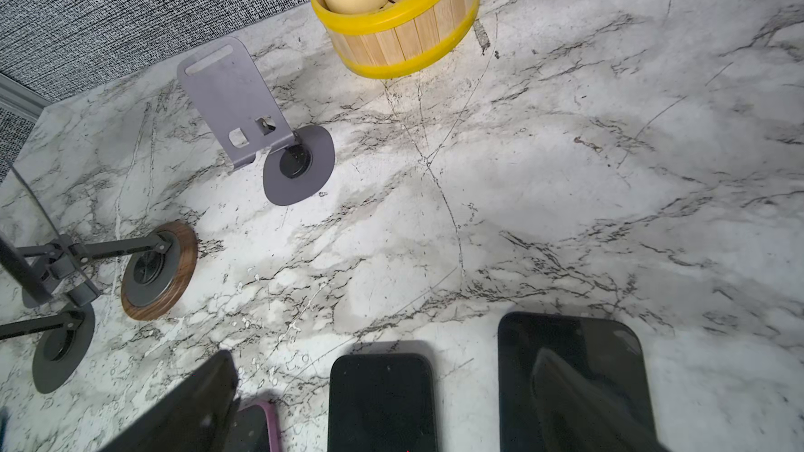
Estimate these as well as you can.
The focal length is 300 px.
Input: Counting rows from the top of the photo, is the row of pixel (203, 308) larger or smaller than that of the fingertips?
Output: Smaller.
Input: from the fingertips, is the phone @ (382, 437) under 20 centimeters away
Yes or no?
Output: Yes.
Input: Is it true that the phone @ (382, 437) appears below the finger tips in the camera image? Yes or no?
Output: Yes.
